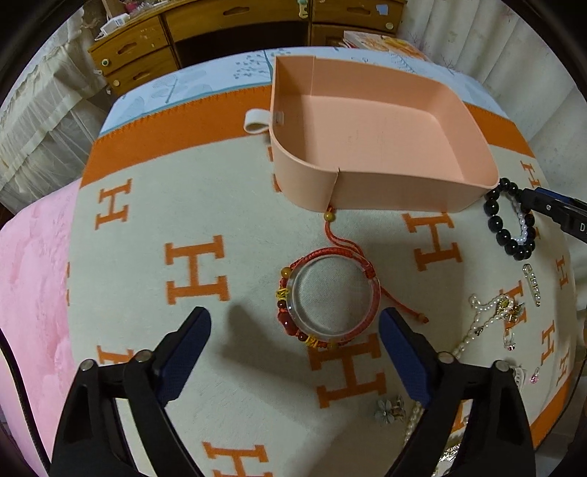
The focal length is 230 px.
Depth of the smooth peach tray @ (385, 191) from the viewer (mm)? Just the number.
125

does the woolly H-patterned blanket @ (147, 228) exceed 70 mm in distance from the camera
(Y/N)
Y

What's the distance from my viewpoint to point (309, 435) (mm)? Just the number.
111

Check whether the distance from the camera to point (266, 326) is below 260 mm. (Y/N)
Y

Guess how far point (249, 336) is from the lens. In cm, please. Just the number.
13.0

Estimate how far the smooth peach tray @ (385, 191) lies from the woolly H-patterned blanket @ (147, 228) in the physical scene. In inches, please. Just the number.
6.8

